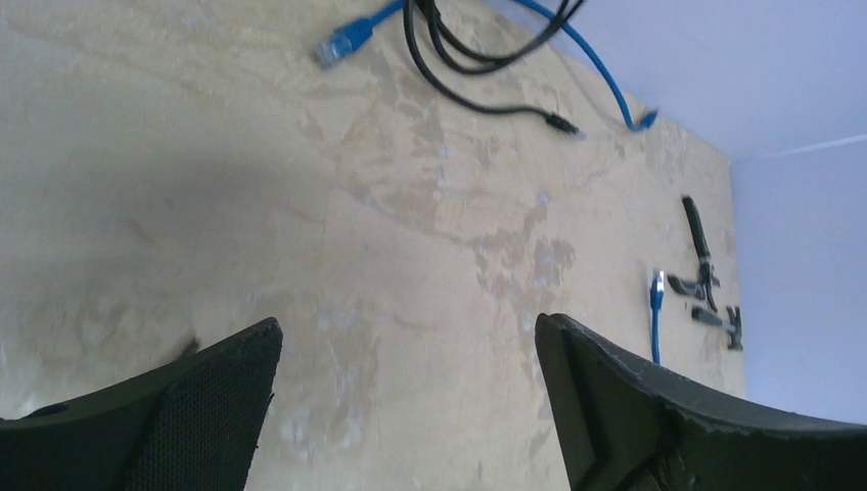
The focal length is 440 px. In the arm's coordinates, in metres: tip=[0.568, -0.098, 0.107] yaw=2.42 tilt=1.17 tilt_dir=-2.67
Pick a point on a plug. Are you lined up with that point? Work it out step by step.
Plug: pixel (351, 36)
Spot straight below the gripper: (302, 322)
Gap right in the image ≈ 0.008 m
Gap up in the image ≈ 0.151 m
Image right, in the arm's axes = (cos(yaw), sin(yaw)) = (cos(2.42), sin(2.42)) = (-0.751, 0.661)
Image up, in the arm's axes = (-sin(yaw), cos(yaw)) = (-0.661, -0.751)
Move = gap right × image right + gap up × image up = 0.008 × (-0.751, 0.661) + 0.151 × (-0.661, -0.751) = (-0.106, -0.108) m
New position = tip + move = (0.568, -0.098) + (-0.106, -0.108) = (0.462, -0.206) m
Distance to move = √((-0.106)² + (-0.108)²) = 0.151 m
Lined up (within 0.02 m)? 0.151 ≥ 0.02, so no
